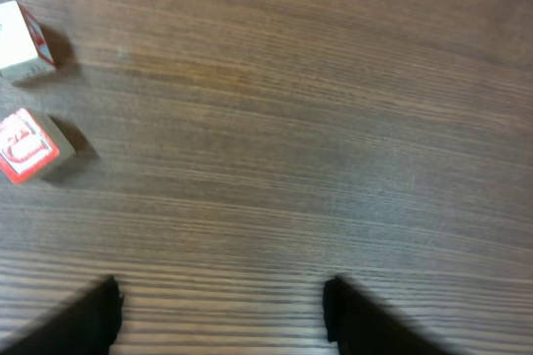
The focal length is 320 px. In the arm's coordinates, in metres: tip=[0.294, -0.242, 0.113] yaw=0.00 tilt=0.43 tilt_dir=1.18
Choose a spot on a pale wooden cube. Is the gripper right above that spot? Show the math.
Pale wooden cube: pixel (1, 30)
Spot straight below the gripper: (193, 216)
Error right in the image ~ -0.101 m
Error up in the image ~ 0.104 m
Image right, in the arm's axes = (cos(yaw), sin(yaw)) = (cos(0.00), sin(0.00)) = (1.000, 0.000)
Image up, in the arm's axes = (-sin(yaw), cos(yaw)) = (0.000, 1.000)
Move = error right * image right + error up * image up = -0.101 * (1.000, 0.000) + 0.104 * (0.000, 1.000) = (-0.101, 0.104) m
Goal = tip + move = (0.294, -0.242) + (-0.101, 0.104) = (0.193, -0.138) m
Length of the move = sqrt((-0.101)**2 + 0.104**2) = 0.145 m
Lined up (within 0.02 m)? 0.145 >= 0.02, so no
